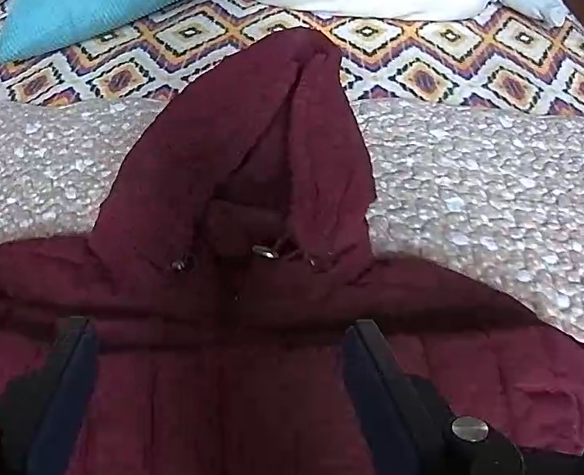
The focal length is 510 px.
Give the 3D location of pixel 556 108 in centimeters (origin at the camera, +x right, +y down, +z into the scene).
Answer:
(33.0, -14.9, 54.8)

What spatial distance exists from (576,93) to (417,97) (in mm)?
239

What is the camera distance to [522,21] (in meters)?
0.697

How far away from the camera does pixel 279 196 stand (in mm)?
370

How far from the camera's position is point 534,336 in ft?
0.831

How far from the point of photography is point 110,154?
462 millimetres

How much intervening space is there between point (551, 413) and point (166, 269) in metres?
0.259

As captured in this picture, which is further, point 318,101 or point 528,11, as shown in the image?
point 528,11

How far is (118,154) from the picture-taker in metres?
0.462

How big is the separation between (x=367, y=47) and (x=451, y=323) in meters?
0.428

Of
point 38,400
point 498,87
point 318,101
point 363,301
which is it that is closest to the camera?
point 38,400

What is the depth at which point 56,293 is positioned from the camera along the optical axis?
32.6 cm

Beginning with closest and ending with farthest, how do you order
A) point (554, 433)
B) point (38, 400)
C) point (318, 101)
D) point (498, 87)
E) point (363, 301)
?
point (38, 400) → point (554, 433) → point (363, 301) → point (318, 101) → point (498, 87)

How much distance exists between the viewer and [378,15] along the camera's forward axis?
661mm

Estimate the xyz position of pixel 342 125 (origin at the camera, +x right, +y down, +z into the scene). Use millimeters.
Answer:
(43, -92, 414)

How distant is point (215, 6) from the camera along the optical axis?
2.282 feet

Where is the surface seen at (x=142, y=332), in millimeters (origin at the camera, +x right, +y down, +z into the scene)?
(-93, 61, 304)

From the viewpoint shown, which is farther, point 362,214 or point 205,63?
point 205,63

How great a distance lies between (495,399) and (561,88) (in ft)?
1.650

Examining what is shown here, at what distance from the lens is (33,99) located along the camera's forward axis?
0.541 meters

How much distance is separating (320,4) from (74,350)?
67.1cm

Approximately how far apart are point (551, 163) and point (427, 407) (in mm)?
468

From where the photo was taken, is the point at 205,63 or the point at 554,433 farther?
the point at 205,63
